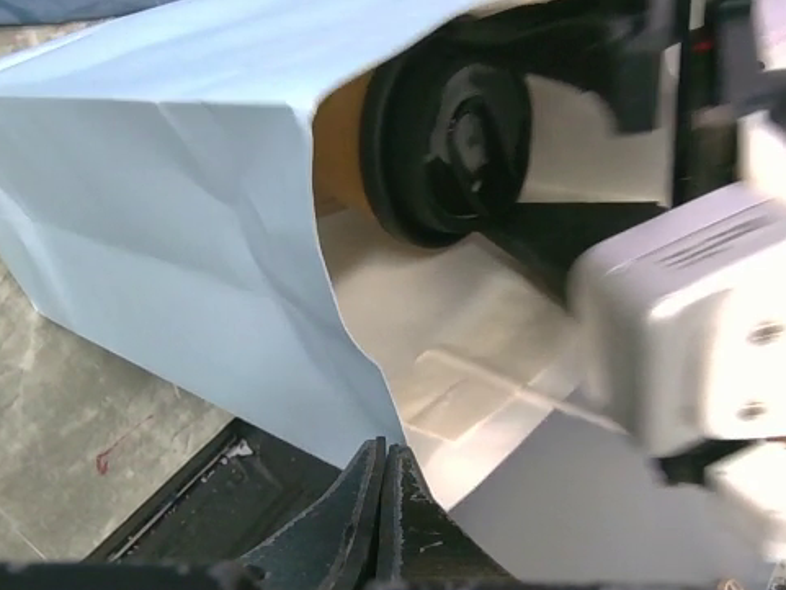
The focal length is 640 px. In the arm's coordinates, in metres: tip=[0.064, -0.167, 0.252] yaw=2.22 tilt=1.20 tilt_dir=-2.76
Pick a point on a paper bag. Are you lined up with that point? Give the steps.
Paper bag: pixel (128, 156)
Spot straight below the gripper: (147, 497)
Offset right in the picture ≈ -0.059 m
Offset up in the picture ≈ 0.076 m
Picture right, in the arm's axes = (cos(yaw), sin(yaw)) = (cos(2.22), sin(2.22)) = (-0.605, 0.797)
Picture up, in the arm's axes = (-sin(yaw), cos(yaw)) = (-0.797, -0.605)
Move = offset right * picture right + offset up * picture up = -0.059 * (-0.605, 0.797) + 0.076 * (-0.797, -0.605) = (-0.025, -0.093) m
New position = tip + move = (0.064, -0.167) + (-0.025, -0.093) = (0.039, -0.260) m
Length of the move = sqrt((-0.025)^2 + (-0.093)^2) = 0.096 m
Lined up (within 0.02 m)? 0.096 >= 0.02, so no
